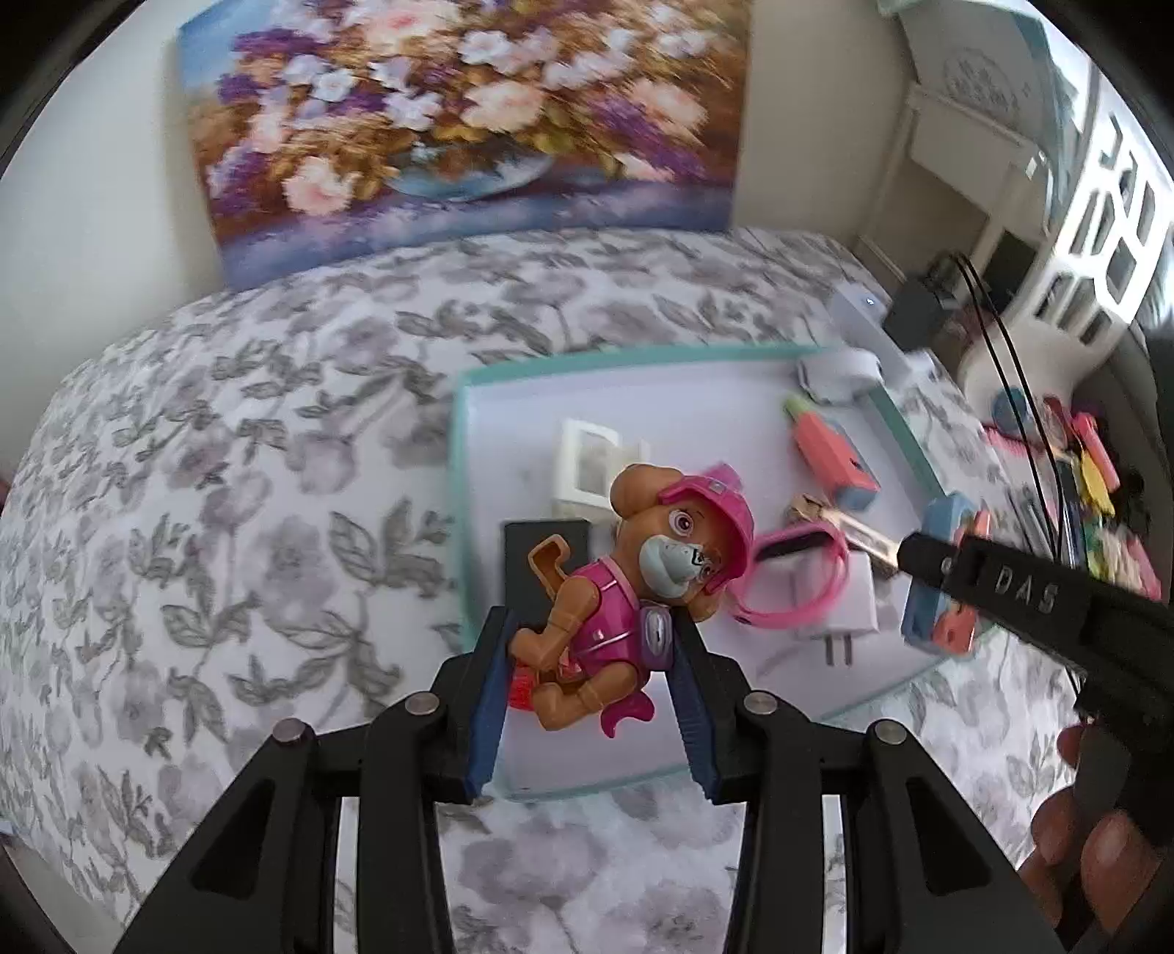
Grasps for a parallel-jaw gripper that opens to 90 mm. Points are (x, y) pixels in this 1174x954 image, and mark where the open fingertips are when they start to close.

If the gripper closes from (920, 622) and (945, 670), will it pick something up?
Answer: No

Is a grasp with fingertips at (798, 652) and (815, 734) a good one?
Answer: No

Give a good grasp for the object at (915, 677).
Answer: [[897, 663], [908, 702]]

